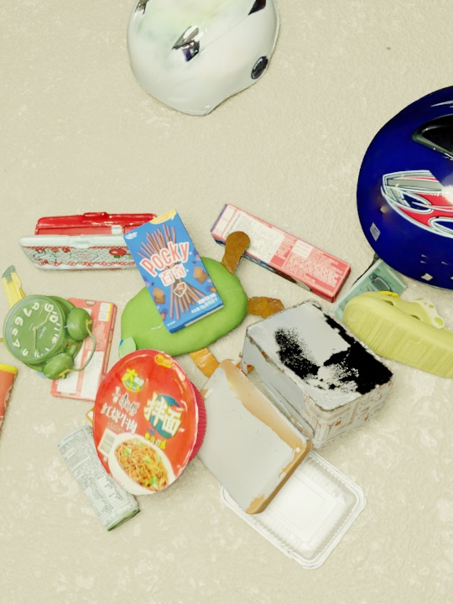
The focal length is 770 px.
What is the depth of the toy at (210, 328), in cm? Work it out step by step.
Edges: (121, 326), (250, 244)
True span ≈ 22.2 cm
Span in pixels = √((250 − 121)² + (326 − 244)²) = 153 px
Distance = focal length × true span / span in pixels = 770 × 22.2 / 153 = 111.7 cm
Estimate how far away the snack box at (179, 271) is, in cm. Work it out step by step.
Edges: (146, 222), (196, 320)
True span ≈ 15.3 cm
Span in pixels = √((196 − 146)² + (320 − 222)²) = 110 px
Distance = focal length × true span / span in pixels = 770 × 15.3 / 110 = 107.1 cm
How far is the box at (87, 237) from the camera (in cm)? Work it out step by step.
Edges: (19, 244), (155, 216)
True span ≈ 21.0 cm
Span in pixels = √((155 − 19)² + (244 − 216)²) = 139 px
Distance = focal length × true span / span in pixels = 770 × 21.0 / 139 = 116.3 cm
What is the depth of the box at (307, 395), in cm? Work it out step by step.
Edges: (205, 466), (356, 338)
True span ≈ 26.3 cm
Span in pixels = √((356 − 205)² + (466 − 338)²) = 198 px
Distance = focal length × true span / span in pixels = 770 × 26.3 / 198 = 102.3 cm
